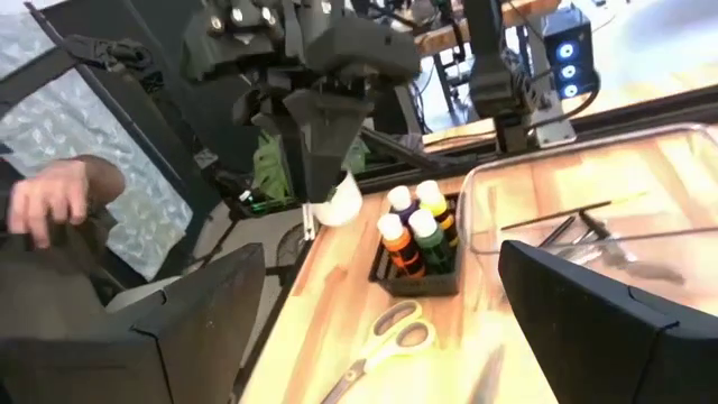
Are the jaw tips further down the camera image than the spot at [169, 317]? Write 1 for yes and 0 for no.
0
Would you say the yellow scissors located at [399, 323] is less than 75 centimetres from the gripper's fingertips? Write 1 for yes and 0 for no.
1
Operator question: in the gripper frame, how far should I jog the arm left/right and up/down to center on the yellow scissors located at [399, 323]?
4.1 centimetres to the right / 24.1 centimetres down
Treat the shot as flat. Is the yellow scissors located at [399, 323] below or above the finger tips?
below
